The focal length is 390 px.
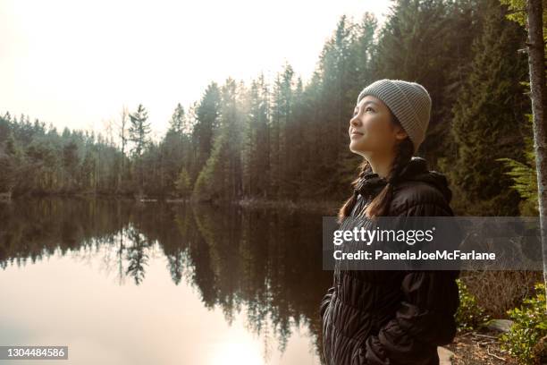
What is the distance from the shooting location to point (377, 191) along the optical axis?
1.70 meters

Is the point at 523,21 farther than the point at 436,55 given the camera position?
No

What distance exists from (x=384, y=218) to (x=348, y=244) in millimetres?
234

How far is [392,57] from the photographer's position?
2217cm

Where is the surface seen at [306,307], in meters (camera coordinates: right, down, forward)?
(0.70, 2.67, 8.30)

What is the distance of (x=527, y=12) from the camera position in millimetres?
3930

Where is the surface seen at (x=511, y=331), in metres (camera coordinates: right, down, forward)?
(2.67, 1.67, 4.35)

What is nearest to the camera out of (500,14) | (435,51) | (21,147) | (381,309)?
(381,309)

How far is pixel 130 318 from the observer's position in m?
8.13

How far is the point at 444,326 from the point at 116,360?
6.39 m

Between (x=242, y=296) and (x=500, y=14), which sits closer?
(x=242, y=296)

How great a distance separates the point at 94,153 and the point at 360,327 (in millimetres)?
75013

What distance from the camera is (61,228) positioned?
20.5m

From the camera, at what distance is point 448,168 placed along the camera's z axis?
15469 millimetres

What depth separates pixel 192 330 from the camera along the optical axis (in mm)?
7668

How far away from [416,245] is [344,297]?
436 millimetres

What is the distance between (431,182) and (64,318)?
8.80 m

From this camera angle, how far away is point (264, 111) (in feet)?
137

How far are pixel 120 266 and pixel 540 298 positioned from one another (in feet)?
38.6

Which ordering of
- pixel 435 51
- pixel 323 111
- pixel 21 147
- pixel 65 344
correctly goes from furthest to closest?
pixel 21 147
pixel 323 111
pixel 435 51
pixel 65 344

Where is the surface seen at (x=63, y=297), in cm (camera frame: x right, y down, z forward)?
(-514, 281, 948)

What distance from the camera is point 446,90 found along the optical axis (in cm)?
1967

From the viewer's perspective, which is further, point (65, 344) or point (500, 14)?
point (500, 14)
